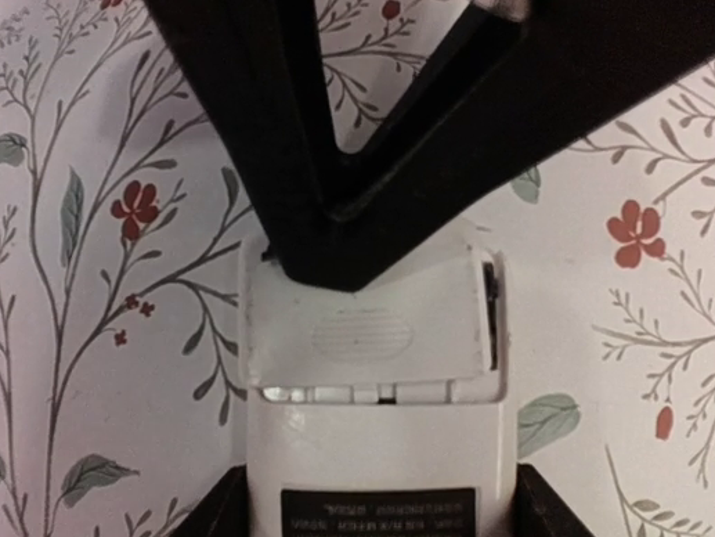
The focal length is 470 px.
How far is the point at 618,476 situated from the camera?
0.095 meters

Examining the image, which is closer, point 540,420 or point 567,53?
point 567,53

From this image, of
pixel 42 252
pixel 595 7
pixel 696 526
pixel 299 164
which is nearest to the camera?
pixel 595 7

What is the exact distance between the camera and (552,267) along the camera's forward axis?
10.7 cm

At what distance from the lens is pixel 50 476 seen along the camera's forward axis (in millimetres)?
101

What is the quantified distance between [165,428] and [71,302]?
0.043 m

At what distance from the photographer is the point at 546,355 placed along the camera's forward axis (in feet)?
0.336

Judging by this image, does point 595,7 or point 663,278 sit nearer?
point 595,7

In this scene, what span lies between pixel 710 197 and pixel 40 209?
19.5 centimetres

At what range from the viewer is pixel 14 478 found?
0.332 feet

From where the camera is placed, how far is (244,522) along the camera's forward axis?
73 mm

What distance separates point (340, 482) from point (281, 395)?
2.0 centimetres

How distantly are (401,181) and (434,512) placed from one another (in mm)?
60

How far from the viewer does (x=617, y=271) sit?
105 mm

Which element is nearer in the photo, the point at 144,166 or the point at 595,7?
the point at 595,7

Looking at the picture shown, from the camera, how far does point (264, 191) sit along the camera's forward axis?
0.072 meters

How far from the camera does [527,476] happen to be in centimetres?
8.2

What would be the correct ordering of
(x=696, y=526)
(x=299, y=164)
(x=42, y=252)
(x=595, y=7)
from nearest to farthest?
(x=595, y=7), (x=299, y=164), (x=696, y=526), (x=42, y=252)

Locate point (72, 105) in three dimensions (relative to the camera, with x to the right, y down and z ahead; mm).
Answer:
(-91, -50, 125)

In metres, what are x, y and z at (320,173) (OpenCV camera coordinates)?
(-0.006, -0.014, 0.071)

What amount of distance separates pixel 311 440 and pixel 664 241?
10.0 centimetres

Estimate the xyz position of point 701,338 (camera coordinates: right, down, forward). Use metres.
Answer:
(0.090, 0.019, 0.100)

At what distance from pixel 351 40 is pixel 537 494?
121 mm
